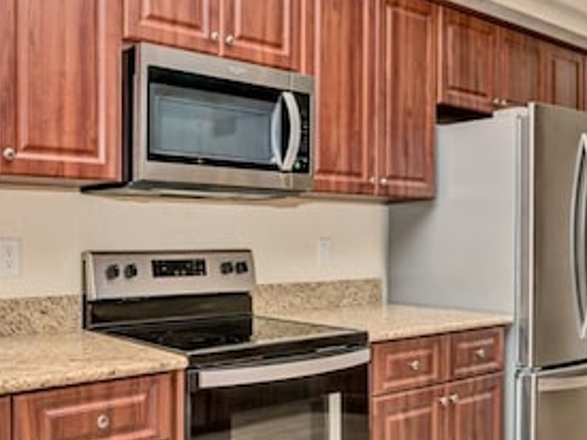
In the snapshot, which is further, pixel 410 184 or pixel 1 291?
pixel 410 184

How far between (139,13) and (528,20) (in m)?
2.17

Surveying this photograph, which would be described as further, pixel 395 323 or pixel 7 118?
pixel 395 323

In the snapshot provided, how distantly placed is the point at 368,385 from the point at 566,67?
2.44 meters

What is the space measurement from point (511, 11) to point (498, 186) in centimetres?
91

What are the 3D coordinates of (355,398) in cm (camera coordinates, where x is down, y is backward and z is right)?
(58, -233, 19)

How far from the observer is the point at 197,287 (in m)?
2.61

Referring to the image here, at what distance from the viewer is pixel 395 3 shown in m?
3.03

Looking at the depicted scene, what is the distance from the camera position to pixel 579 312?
3263 mm

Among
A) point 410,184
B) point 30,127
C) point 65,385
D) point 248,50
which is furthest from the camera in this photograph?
point 410,184

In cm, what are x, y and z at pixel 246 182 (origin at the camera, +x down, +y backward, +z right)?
(-12, -237, -17)

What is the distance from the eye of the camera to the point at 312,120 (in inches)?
102

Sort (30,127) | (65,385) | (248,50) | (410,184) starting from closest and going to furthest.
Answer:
(65,385)
(30,127)
(248,50)
(410,184)

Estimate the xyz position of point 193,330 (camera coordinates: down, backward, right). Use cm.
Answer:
(37, -236, -34)

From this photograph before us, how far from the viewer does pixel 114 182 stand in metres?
2.10

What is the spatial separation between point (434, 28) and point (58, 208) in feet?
5.96

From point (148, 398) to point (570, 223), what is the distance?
6.98 feet

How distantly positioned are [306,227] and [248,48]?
940mm

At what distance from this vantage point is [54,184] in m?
2.18

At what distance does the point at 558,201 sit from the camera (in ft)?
10.3

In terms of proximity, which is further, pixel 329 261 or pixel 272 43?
pixel 329 261

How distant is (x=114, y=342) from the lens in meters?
2.03

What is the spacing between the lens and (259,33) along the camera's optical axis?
249 centimetres
